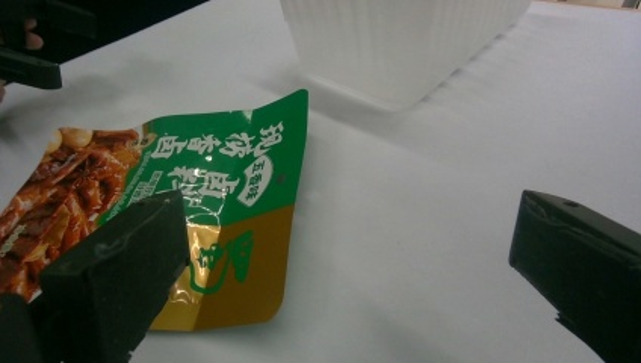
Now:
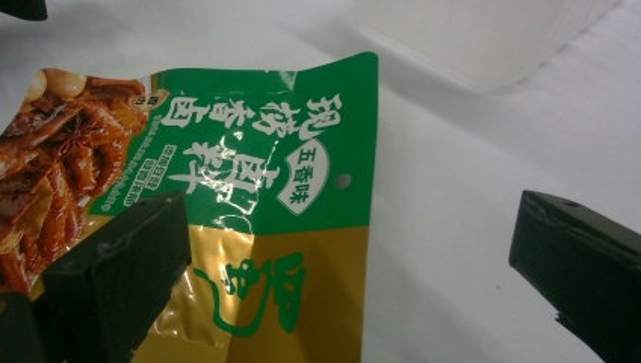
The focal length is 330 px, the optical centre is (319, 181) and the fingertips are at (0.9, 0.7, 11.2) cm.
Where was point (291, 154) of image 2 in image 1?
[247, 168]
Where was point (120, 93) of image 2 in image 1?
[119, 139]
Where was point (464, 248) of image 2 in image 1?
[377, 220]
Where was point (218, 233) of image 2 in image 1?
[193, 228]
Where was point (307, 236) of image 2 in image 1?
[255, 219]
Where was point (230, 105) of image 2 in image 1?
[202, 138]
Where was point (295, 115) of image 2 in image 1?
[251, 141]
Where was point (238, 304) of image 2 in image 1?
[208, 273]
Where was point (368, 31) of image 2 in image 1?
[313, 76]
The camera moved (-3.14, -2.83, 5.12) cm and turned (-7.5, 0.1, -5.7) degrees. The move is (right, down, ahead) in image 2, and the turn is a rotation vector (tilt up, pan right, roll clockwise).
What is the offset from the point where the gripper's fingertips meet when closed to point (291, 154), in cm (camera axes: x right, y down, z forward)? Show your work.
Same point in image 1: (247, 168)
Lens distortion: small
Without the rotation = (247, 168) rotated by (7.5, -0.1, 5.7) degrees = (249, 117)
Parallax in x = 249 - 291 = -42 px
Pixels from centre = 249 - 319 = -70 px
Depth = (focal length * move right - pixels from centre * move ahead) / parallax = (330 * (-3.14) - (-70) * 5.12) / (-42) = (-1036.2 - (-358.4)) / (-42) = -677.8 / (-42) = 16.1 cm
Right of the camera = (x - centre x) * depth / focal length = (291 - 319) * 16.1 / 330 = -1.4 cm
Down from the camera = (y - centre y) * depth / focal length = (154 - 181) * 16.1 / 330 = -1.3 cm
From the fingertips = (right, down, depth) - fingertips = (-1.4, -1.3, 16.1) - (0.9, 0.7, 11.2) = (-2.3, -2.0, 4.9) cm
Would the fingertips close on that exact spot? no
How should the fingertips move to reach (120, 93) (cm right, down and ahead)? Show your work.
Same point in image 1: (119, 139)
Lens distortion: small
Without the rotation = (119, 139) rotated by (7.5, -0.1, 5.7) degrees = (120, 74)
Parallax in y = 74 - 93 = -19 px
Pixels from centre = 74 - 181 = -107 px
Depth = (focal length * move down - pixels from centre * move ahead) / parallax = (330 * (-2.83) - (-107) * 5.12) / (-19) = (-933.9 - (-547.84)) / (-19) = -386.06 / (-19) = 20.3 cm
Right of the camera ≈ -12.4 cm
Down from the camera ≈ -5.5 cm
From the fingertips = (right, down, depth) - fingertips = (-12.4, -5.5, 20.3) - (0.9, 0.7, 11.2) = (-13.3, -6.2, 9.1) cm
Would the fingertips close on that exact spot? no
